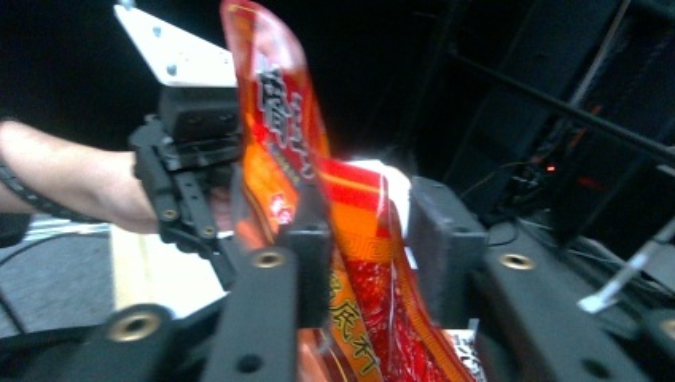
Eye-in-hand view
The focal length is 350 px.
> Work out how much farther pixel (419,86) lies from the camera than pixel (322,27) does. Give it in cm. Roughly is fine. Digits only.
32
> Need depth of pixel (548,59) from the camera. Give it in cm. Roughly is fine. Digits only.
138
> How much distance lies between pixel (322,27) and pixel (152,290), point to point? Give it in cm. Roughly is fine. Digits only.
115
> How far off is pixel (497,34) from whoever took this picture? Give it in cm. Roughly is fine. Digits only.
139
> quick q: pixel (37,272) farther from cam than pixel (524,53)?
No
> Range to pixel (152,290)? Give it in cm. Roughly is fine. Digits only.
41
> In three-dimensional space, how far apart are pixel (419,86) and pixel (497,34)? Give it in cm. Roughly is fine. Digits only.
37
